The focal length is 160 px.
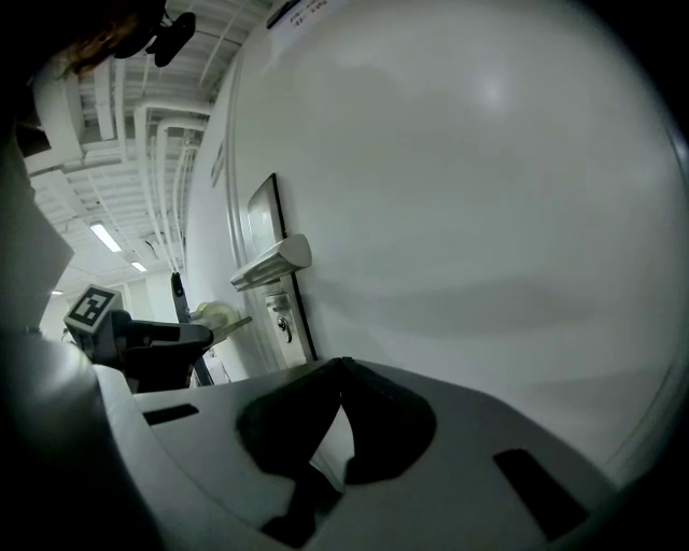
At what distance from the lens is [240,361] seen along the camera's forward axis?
0.681m

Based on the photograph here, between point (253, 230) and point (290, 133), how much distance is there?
140 millimetres

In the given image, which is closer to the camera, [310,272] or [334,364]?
[334,364]

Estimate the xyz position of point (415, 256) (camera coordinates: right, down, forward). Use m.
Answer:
(0.049, -0.014, 0.107)

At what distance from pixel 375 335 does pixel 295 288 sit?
108 millimetres

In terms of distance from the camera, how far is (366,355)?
149mm

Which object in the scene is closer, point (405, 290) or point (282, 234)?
point (405, 290)

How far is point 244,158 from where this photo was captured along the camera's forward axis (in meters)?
0.228

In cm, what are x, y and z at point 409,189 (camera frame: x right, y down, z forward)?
(4.5, -6.0, 10.0)

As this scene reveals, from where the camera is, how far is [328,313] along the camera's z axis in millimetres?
168

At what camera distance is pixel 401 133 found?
0.302 ft

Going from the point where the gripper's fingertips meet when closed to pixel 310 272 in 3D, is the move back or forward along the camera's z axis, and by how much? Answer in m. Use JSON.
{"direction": "forward", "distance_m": 0.067}

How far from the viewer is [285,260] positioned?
90 millimetres

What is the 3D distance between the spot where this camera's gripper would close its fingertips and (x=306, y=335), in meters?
0.101

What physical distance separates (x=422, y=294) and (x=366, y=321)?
0.183ft

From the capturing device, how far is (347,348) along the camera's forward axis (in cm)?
16.2

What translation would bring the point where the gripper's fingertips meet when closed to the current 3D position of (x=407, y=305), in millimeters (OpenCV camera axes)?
(54, -32, 10)

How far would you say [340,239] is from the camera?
0.465 feet

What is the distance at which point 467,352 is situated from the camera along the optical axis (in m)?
0.094

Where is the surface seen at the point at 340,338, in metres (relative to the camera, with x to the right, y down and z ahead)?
(-0.004, 0.065, 0.165)

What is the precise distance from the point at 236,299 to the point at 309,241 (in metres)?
0.439

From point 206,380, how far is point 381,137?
2.015 ft

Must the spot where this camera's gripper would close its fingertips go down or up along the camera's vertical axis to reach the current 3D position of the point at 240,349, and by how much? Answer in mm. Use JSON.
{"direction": "down", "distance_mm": 260}

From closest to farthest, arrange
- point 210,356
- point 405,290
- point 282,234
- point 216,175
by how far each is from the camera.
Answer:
point 405,290 < point 282,234 < point 216,175 < point 210,356

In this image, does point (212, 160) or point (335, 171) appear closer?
point (335, 171)

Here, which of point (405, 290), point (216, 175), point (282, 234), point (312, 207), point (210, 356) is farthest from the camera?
point (210, 356)

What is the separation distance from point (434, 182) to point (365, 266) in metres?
0.080
